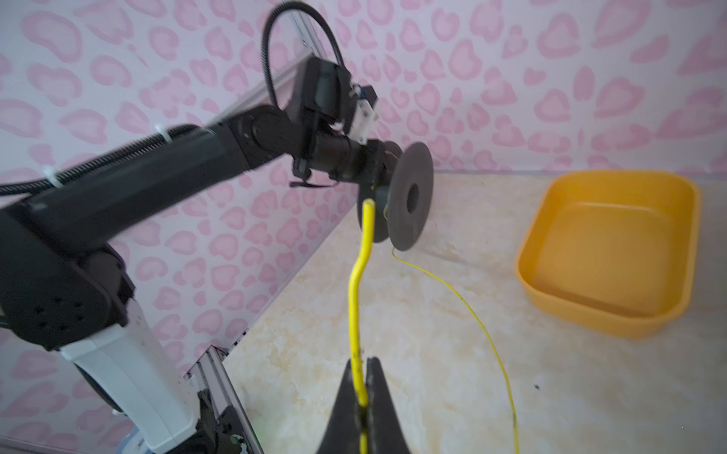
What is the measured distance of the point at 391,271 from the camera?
1.861 ft

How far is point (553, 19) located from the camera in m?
0.406

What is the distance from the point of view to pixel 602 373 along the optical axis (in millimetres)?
304

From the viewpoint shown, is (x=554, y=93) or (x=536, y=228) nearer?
(x=536, y=228)

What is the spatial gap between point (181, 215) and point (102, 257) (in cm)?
36.5

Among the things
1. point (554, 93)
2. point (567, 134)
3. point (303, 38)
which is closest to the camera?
point (554, 93)

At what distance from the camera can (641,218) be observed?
15.39 inches

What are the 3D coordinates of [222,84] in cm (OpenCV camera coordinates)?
(-33.7, -32.8, 61.7)

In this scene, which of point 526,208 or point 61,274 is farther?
point 526,208

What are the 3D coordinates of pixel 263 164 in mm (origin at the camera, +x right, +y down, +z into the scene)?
(-114, -70, 298)

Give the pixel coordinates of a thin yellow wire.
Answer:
[353,299]

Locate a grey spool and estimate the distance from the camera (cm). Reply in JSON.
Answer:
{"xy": [409, 197], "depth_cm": 50.5}

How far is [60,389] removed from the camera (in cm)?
51.5

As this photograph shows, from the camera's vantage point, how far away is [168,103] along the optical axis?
0.559 meters

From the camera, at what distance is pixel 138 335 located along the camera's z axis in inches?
11.67

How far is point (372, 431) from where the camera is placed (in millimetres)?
63

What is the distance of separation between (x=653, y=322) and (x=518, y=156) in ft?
1.354

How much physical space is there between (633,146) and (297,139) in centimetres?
57.4

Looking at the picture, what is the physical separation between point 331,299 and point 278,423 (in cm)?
23.5
